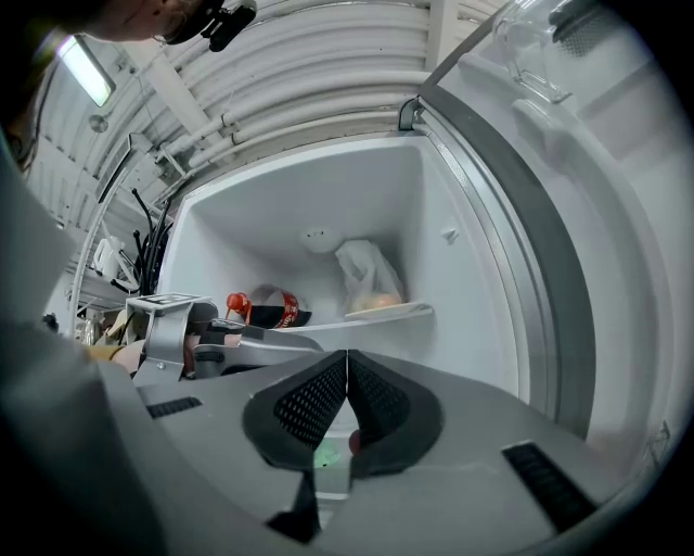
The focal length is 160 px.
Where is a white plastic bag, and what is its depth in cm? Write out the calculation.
Pixel: (372, 282)
Edge pixels: (345, 277), (393, 268)
Apparent size = √((393 − 345)² + (277 − 268)²) = 49 px
Real size ≈ 12.3 cm
Depth = focal length × real size / apparent size = 160 × 12.3 / 49 = 40.2 cm
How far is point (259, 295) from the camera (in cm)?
34.4
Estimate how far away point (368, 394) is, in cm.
7.7
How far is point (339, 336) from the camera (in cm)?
53.6
